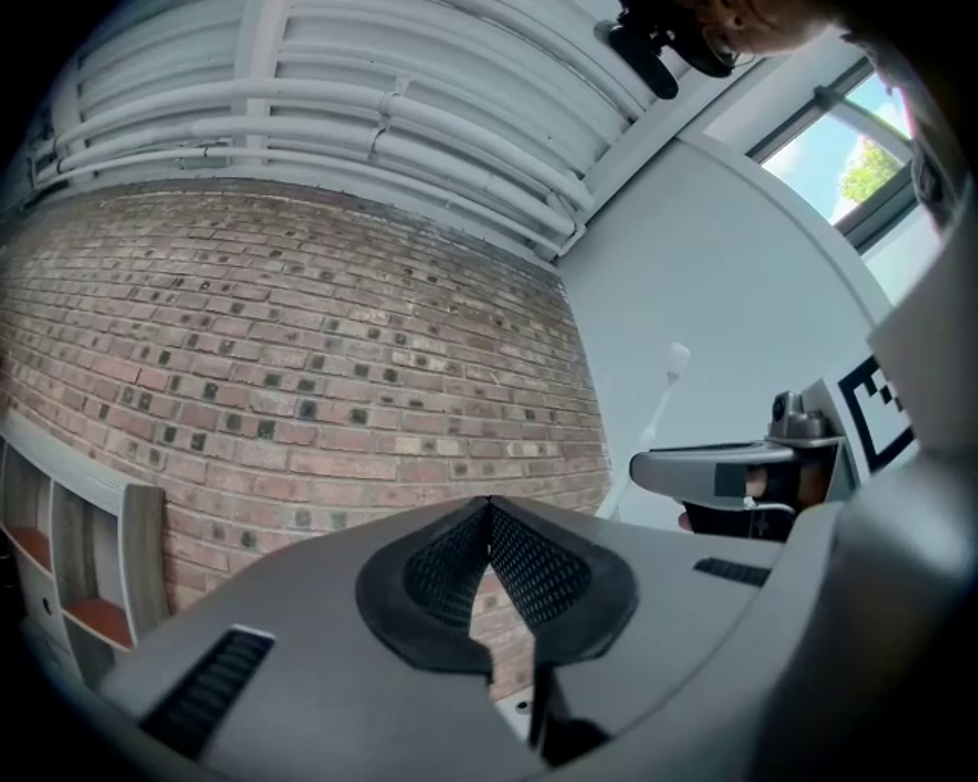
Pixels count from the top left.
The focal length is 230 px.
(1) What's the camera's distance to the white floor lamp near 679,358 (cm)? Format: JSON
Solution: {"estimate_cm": 13.1}
